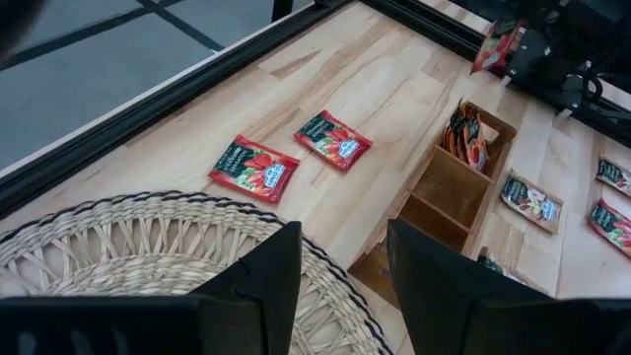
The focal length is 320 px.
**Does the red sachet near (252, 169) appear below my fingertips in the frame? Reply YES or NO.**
NO.

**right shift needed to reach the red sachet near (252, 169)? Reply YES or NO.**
NO

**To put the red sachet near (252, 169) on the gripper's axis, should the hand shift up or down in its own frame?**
In the tool frame, the vertical direction toward the red sachet near (252, 169) is down.

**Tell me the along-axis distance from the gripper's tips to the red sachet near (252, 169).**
Projected onto the approach axis, the distance from the fingertips to the red sachet near (252, 169) comes to 21.7 cm.

